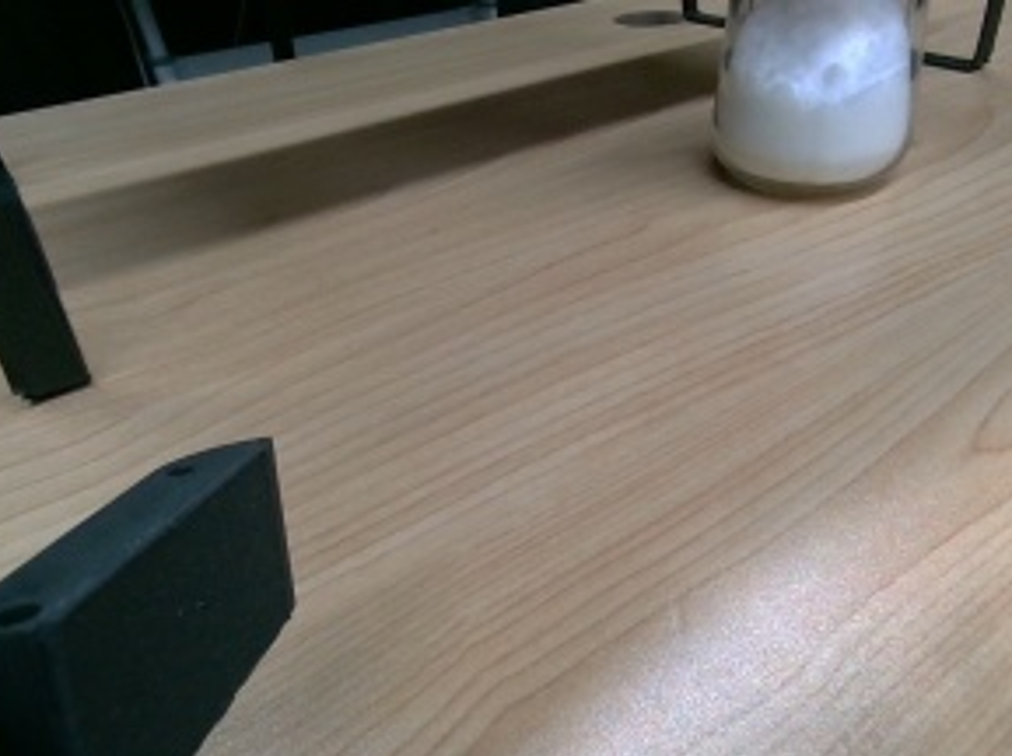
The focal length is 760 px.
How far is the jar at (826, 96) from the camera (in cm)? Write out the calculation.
Real size ≈ 8.8 cm
Edges: (719, 96), (912, 96)
Size in pixels = 912 − 719 = 193 px
Depth = focal length × real size / size in pixels = 760 × 8.8 / 193 = 34.7 cm
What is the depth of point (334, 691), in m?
0.169
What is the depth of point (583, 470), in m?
0.223
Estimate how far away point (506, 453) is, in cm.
23.1
